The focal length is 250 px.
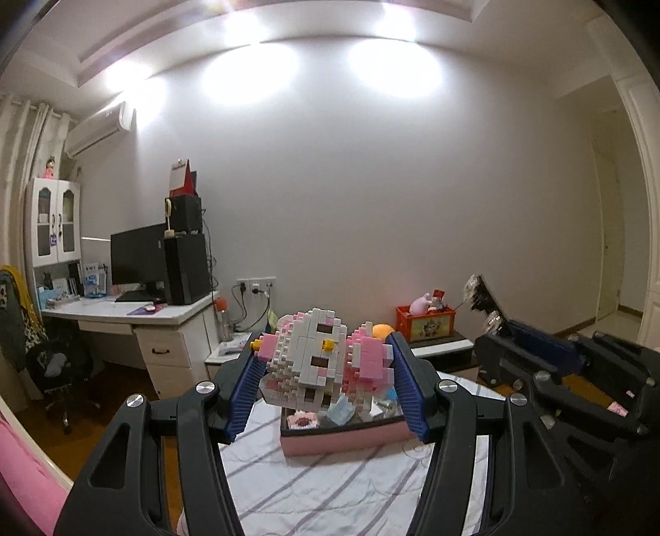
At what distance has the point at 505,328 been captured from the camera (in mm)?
116

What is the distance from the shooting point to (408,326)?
1337mm

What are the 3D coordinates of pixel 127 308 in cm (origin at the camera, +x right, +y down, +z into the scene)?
(-111.9, 20.8, 112.0)

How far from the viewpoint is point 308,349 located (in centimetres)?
9.0

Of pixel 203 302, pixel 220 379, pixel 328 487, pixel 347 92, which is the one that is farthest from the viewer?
pixel 347 92

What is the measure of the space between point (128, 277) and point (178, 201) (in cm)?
67.2

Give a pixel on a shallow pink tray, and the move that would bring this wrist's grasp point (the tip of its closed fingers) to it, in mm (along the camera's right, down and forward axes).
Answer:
(342, 439), offset (28, 213, 184)

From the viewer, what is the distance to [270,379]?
88 mm

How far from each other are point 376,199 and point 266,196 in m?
0.652

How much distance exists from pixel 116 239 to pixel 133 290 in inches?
15.12

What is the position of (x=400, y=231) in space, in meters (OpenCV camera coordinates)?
(0.463, -0.244, 1.483)

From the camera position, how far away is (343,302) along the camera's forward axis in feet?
5.016

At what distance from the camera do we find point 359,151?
141.4 cm

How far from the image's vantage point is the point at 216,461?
4.7 cm

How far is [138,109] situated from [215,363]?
6.621ft

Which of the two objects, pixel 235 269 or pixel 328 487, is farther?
pixel 235 269

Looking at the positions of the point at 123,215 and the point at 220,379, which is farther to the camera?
the point at 123,215

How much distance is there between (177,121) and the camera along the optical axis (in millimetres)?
1346
